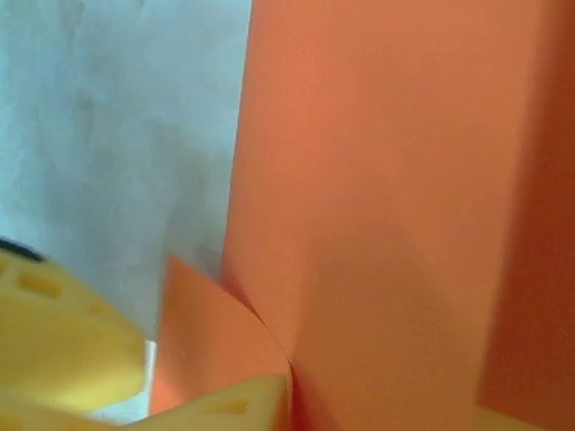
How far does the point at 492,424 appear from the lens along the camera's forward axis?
73 millimetres

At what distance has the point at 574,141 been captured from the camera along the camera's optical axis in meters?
0.074

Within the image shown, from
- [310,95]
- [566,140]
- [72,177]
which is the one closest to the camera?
[566,140]

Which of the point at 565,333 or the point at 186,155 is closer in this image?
the point at 565,333

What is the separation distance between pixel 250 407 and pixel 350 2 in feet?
0.191

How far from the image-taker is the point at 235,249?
128mm

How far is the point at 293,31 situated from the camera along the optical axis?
0.332 feet

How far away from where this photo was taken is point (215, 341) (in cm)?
12.9

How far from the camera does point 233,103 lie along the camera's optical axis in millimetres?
127

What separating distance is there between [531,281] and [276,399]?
0.038 meters

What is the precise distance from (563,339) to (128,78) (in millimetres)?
116

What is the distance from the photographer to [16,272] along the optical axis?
0.440ft

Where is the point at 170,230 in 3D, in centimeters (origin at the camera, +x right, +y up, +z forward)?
(-2.8, -0.3, 14.7)

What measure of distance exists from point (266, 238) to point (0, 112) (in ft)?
0.426

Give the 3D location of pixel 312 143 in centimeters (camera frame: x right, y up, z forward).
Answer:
(0.4, 1.2, 9.6)

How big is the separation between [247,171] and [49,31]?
0.089 meters

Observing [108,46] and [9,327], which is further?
[108,46]

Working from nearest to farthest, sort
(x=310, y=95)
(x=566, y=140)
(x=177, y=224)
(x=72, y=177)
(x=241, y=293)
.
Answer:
1. (x=566, y=140)
2. (x=310, y=95)
3. (x=241, y=293)
4. (x=177, y=224)
5. (x=72, y=177)

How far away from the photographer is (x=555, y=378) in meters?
0.083

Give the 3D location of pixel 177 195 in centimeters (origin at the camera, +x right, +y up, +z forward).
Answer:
(-2.6, 0.5, 14.4)

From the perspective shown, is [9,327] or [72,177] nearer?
[9,327]

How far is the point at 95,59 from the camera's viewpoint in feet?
0.520
